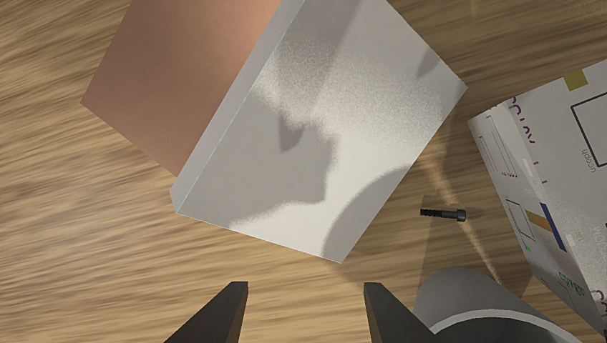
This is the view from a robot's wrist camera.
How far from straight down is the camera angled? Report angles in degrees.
approximately 15 deg
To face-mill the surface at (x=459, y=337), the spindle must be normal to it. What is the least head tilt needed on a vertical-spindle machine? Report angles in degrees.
approximately 0 deg
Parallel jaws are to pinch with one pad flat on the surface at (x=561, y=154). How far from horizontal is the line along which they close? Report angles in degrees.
approximately 90 deg
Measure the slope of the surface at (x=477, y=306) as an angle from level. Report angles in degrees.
approximately 83 deg
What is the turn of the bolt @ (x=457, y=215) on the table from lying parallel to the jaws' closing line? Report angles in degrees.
approximately 3 deg
